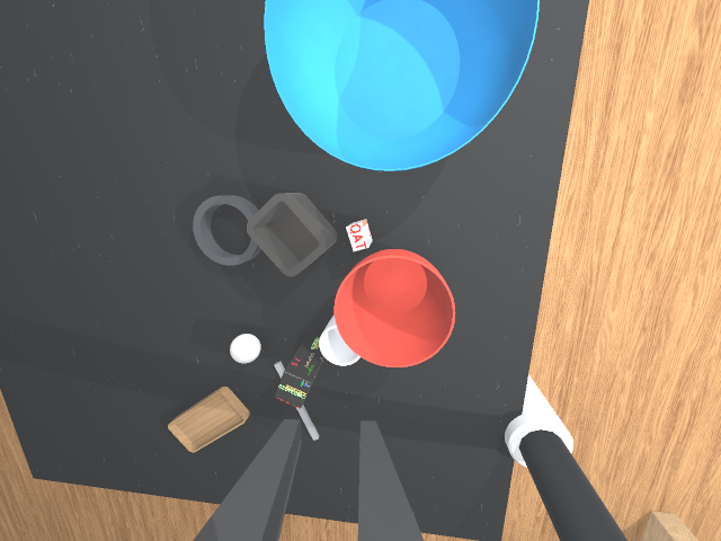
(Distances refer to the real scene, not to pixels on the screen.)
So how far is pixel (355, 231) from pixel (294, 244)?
About 10.9 cm

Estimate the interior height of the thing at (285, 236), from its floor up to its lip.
About 5.7 cm

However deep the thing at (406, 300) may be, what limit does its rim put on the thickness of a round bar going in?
About 12.4 cm

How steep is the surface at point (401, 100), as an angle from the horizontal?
About 0 deg

